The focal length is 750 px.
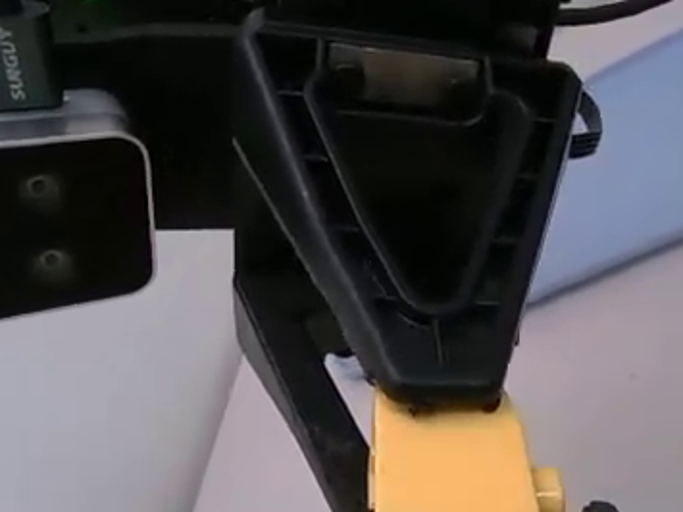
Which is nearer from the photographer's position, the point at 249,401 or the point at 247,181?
the point at 247,181

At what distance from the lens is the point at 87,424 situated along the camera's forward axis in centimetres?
61.4

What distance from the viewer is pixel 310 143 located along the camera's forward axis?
12.3 cm

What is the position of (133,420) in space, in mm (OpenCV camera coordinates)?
(-168, 136, 648)

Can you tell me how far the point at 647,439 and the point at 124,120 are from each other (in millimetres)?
342

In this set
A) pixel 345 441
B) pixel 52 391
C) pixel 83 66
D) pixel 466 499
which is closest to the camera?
pixel 466 499

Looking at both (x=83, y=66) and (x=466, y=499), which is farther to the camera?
(x=83, y=66)

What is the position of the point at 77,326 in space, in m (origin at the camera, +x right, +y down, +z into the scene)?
(-0.210, 0.058, 0.646)

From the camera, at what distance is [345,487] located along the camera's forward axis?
12.3 cm

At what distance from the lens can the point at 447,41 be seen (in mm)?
151

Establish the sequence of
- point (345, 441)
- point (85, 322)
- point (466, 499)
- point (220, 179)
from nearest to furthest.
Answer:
1. point (466, 499)
2. point (345, 441)
3. point (220, 179)
4. point (85, 322)

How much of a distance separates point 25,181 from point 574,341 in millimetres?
402

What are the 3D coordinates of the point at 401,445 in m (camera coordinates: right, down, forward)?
(0.008, 0.024, 0.094)

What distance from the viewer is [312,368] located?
0.146m

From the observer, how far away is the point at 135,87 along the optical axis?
165 millimetres

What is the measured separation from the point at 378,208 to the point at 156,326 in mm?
626

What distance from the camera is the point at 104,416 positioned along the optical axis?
62.7 cm

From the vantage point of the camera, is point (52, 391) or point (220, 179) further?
point (52, 391)

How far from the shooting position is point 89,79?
162 millimetres

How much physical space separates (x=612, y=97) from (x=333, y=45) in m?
0.593

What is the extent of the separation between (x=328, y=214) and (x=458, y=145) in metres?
0.037

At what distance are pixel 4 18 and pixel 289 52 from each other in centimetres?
5.2

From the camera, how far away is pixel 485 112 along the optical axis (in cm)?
13.7
